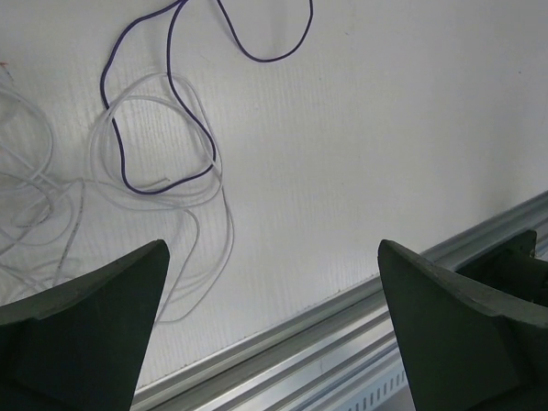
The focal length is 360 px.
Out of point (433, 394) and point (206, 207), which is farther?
point (206, 207)

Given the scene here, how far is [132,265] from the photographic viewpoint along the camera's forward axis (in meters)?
0.11

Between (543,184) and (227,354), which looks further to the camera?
(543,184)

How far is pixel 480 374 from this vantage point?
0.07 m

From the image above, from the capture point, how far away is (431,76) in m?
0.35

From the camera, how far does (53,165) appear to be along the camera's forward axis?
0.632ft

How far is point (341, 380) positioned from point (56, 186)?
0.32 meters

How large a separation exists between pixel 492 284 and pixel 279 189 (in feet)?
1.24

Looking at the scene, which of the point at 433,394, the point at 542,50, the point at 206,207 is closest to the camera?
the point at 433,394

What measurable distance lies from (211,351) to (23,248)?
0.486 ft

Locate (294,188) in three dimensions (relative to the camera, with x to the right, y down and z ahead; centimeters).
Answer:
(1.6, -1.3, 28.4)

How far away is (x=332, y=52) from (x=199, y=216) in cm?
16.2

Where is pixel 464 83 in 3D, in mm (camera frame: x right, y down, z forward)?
(204, -130, 380)

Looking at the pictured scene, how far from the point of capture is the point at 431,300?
0.10m

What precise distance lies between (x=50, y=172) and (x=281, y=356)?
0.757ft

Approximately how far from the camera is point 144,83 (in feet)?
0.69

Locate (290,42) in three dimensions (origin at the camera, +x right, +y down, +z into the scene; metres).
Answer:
(0.012, -0.116, 0.256)

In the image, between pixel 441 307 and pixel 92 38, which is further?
pixel 92 38

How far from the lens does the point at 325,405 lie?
1.169 ft

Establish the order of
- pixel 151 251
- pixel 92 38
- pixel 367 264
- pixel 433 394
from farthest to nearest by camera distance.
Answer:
pixel 367 264 > pixel 92 38 > pixel 151 251 > pixel 433 394

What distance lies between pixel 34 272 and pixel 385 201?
286mm

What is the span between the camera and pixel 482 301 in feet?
0.27

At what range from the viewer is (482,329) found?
7.4 cm
